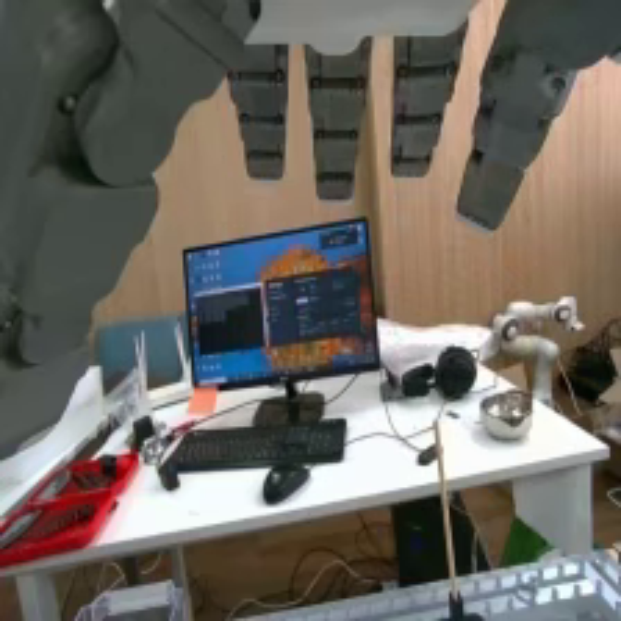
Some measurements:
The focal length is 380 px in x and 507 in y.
- Locate the monitor in 3D relative to the camera. Output x, y, z in centimeters, where the axes are x right, y down, z forward.
= (-7.1, -0.6, 109.0)
